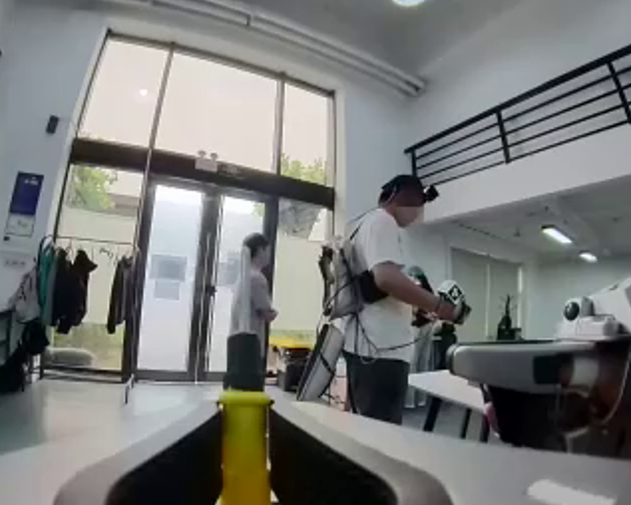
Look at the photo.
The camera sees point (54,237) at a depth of 89.1 in.
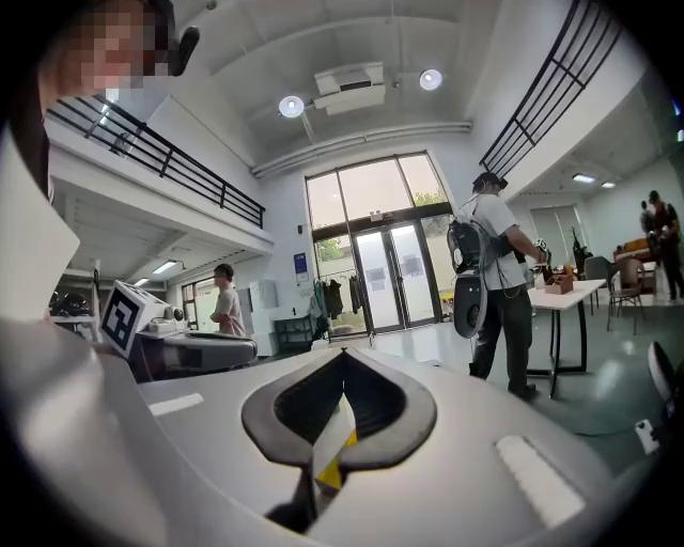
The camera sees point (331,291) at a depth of 124.9 in.
